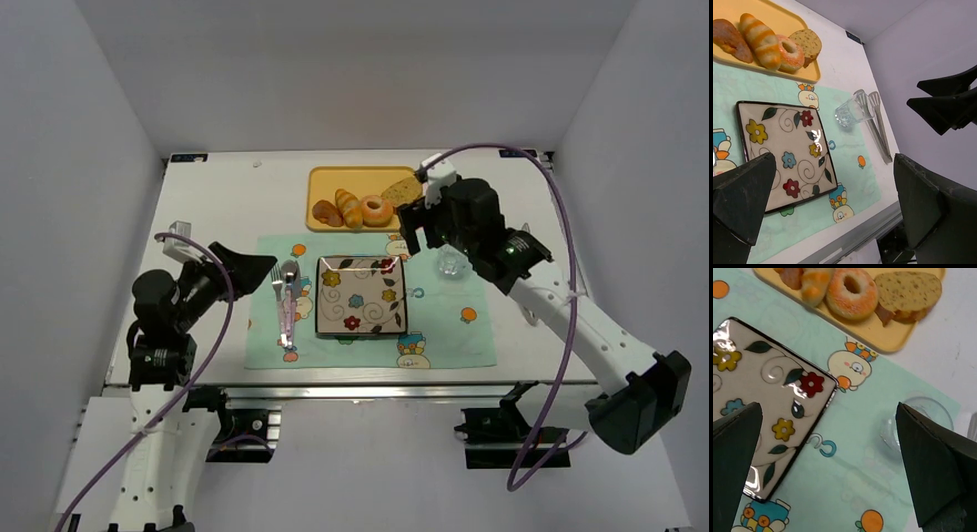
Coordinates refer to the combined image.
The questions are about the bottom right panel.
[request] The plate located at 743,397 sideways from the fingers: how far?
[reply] 14.3cm left
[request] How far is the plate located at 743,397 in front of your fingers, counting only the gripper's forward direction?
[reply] 14.3cm
